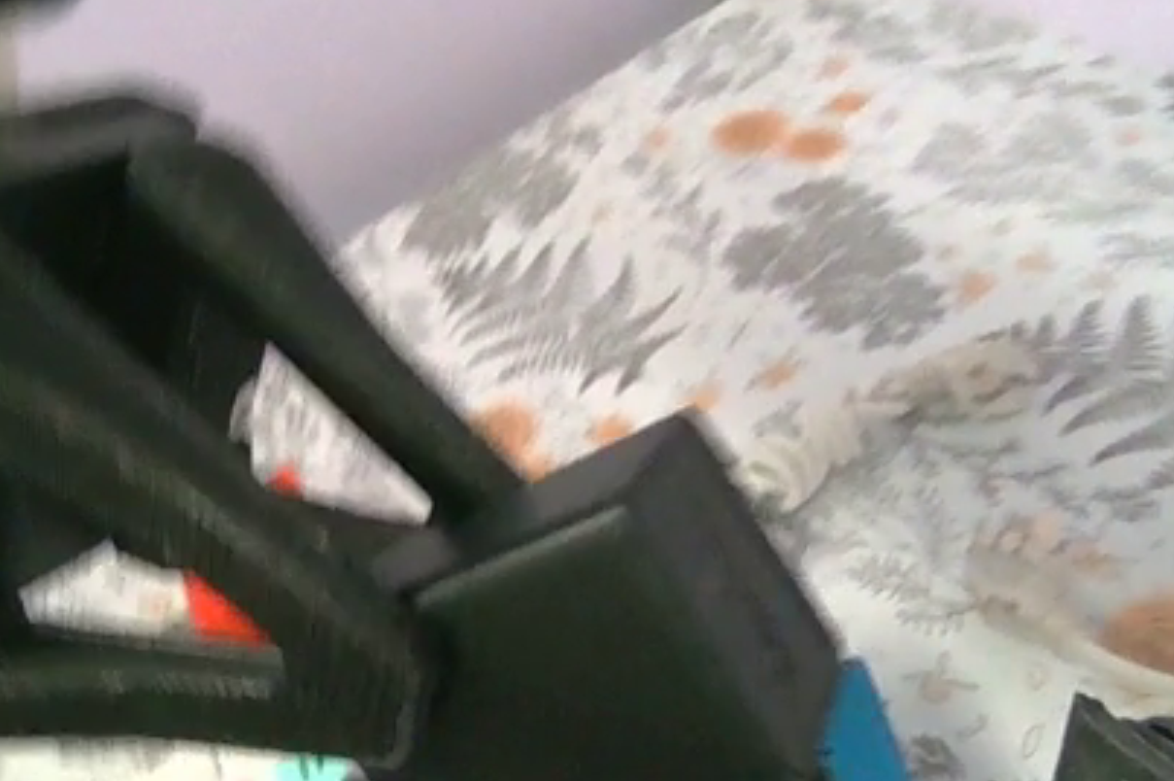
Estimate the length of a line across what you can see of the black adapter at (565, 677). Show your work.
Real span ≈ 4.5 cm
Opposite edges: (413, 746), (793, 575)
Span in pixels = √((793 − 413)² + (746 − 575)²) = 417 px
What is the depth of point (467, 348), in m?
0.639
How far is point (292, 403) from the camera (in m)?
0.651
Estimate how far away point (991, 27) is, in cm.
69.0
